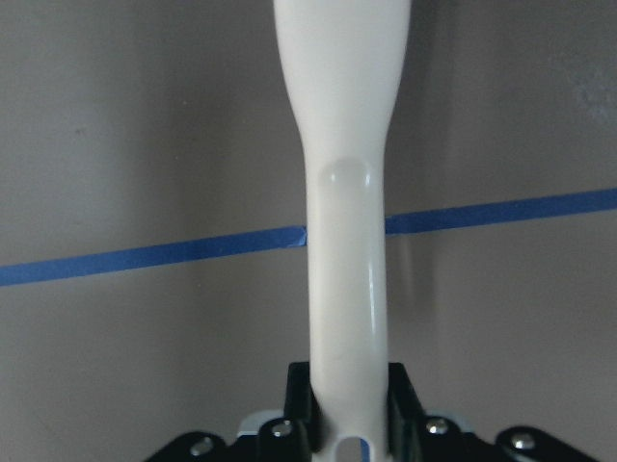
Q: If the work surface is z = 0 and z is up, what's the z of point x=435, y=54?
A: about 0 mm
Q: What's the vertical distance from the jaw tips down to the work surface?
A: about 61 mm
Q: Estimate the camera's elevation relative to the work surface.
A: about 191 mm
